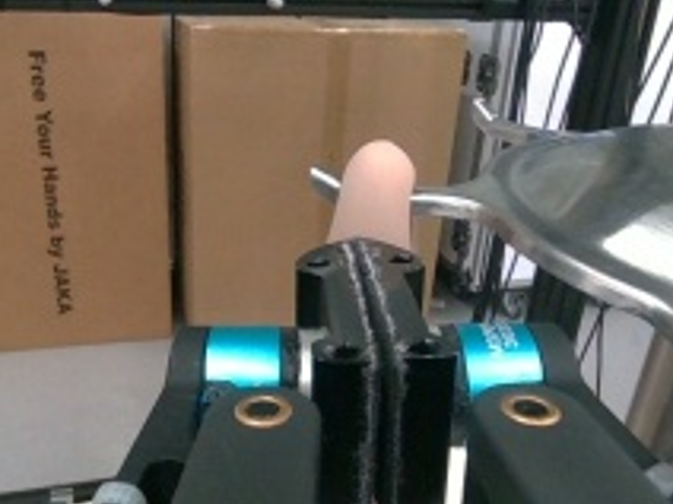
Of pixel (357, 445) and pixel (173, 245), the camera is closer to pixel (357, 445).
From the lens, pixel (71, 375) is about 1.76 m away.
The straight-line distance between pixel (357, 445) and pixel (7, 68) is 1.75 m.
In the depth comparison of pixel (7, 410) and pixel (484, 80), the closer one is pixel (7, 410).
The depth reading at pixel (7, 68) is 1.58 m.
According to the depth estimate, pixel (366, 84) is 1.81 m from the camera.
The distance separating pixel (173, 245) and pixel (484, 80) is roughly 1.02 m.
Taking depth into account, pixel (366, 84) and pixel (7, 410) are 1.22 m apart.
